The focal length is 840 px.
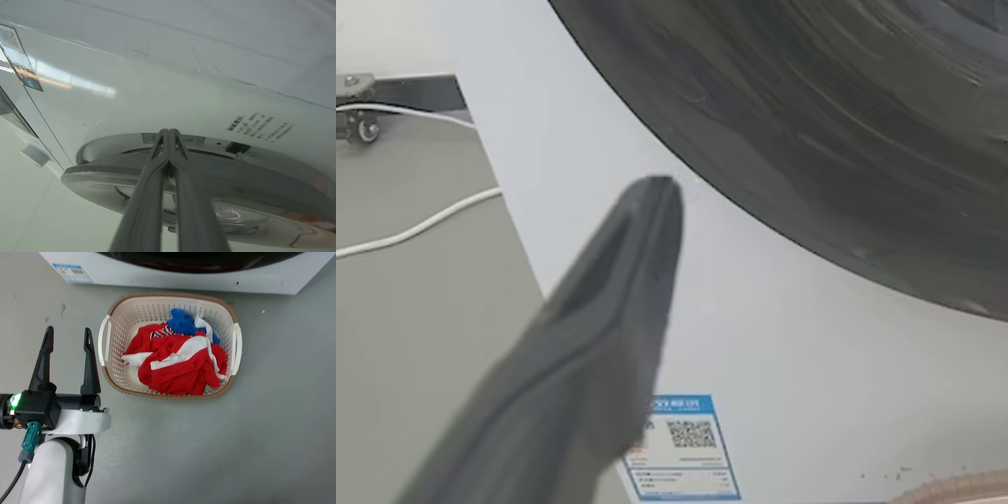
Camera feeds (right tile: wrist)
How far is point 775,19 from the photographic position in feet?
1.02

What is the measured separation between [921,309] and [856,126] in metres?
0.14

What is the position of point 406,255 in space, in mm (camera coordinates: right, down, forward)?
(-265, 0, 952)

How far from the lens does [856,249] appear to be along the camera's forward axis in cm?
35.4

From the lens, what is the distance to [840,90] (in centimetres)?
32.0

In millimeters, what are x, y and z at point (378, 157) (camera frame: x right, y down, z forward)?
(-348, -119, 1120)

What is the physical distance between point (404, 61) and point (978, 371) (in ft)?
2.99

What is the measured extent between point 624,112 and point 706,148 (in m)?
0.06

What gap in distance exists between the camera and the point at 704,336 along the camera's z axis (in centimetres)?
47.1

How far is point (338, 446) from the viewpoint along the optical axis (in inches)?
30.31

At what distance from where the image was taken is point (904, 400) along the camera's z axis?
47.7 cm

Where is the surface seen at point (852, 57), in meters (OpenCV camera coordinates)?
(0.069, -0.076, 0.318)

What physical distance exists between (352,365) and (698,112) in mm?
605

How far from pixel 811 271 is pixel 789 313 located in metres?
0.03

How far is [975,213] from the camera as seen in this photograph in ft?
1.09

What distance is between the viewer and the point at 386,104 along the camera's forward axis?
1.17m

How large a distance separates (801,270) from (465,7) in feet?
0.64

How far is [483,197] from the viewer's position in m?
1.00
